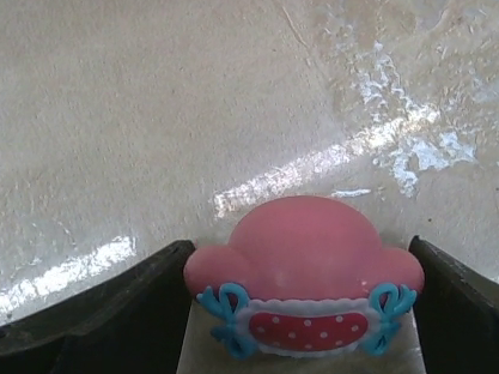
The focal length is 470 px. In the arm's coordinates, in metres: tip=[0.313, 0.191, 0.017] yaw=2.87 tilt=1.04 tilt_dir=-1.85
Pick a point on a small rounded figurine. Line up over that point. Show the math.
Small rounded figurine: pixel (305, 283)
Where the gripper would land: (298, 252)
Error right in the image ~ 0.001 m
Error up in the image ~ -0.009 m
Image right, in the arm's axes = (cos(yaw), sin(yaw)) = (cos(2.87), sin(2.87)) = (-0.963, 0.268)
Image up, in the arm's axes = (-sin(yaw), cos(yaw)) = (-0.268, -0.963)
Move = error right * image right + error up * image up = 0.001 * (-0.963, 0.268) + (-0.009) * (-0.268, -0.963) = (0.001, 0.009) m
Target = tip + move = (0.313, 0.191) + (0.001, 0.009) = (0.314, 0.200) m
Distance to move = sqrt(0.001**2 + 0.009**2) = 0.009 m
Already lined up (within 0.02 m)? 0.009 < 0.02, so yes
